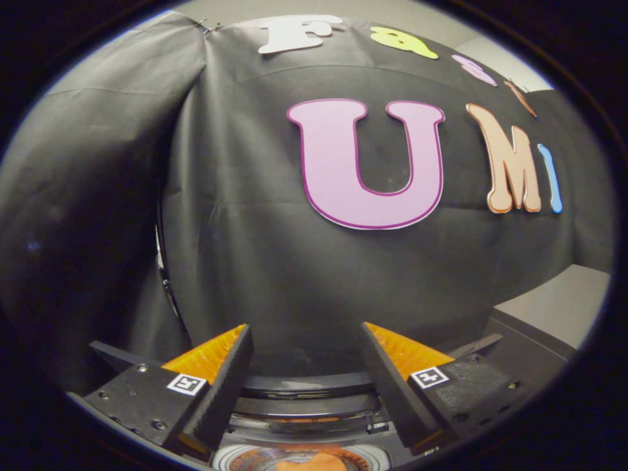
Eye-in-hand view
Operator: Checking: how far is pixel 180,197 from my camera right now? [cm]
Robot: 31.4 centimeters.
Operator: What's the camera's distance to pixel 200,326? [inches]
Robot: 12.8 inches.
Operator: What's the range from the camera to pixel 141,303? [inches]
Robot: 10.0 inches.
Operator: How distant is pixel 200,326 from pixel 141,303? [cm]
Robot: 12.3 centimeters.
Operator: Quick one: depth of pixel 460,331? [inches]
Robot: 13.7 inches.
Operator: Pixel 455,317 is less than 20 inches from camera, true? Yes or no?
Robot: Yes.
